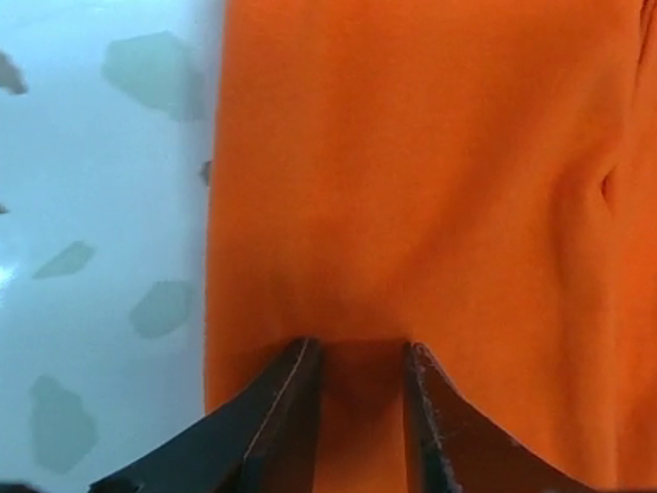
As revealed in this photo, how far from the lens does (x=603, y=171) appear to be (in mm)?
158

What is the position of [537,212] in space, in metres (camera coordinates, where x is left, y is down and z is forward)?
(-0.051, -0.008, 0.157)

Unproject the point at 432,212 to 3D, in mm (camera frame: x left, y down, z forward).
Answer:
(-24, -8, 152)

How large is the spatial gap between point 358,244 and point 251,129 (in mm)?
35

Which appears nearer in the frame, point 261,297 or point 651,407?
point 261,297

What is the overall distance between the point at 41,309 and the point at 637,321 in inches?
5.86

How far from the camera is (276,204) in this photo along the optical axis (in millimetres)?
139

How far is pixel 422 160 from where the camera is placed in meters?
0.149

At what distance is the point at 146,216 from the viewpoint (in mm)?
136

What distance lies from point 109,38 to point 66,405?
74mm

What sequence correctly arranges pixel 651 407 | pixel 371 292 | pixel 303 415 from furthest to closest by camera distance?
pixel 651 407, pixel 371 292, pixel 303 415

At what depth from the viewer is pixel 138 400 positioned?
0.477 feet

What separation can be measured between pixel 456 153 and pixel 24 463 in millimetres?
113

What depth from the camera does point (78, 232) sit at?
134mm

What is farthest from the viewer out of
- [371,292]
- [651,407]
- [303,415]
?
[651,407]

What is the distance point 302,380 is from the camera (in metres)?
0.122

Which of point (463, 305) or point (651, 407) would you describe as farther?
point (651, 407)

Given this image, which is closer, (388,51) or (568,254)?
(388,51)

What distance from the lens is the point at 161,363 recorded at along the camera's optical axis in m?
0.145

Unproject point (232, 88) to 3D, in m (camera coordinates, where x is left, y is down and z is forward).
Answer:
(0.018, -0.030, 0.130)

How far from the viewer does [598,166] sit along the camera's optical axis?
158mm

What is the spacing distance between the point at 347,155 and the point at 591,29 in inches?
2.53
